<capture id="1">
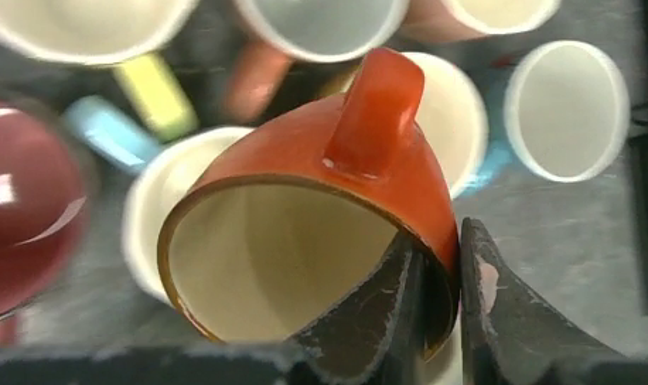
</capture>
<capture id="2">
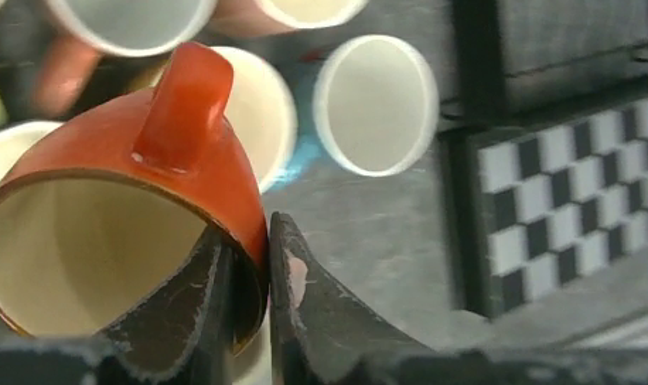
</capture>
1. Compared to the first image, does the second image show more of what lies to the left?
no
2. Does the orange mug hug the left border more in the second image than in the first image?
yes
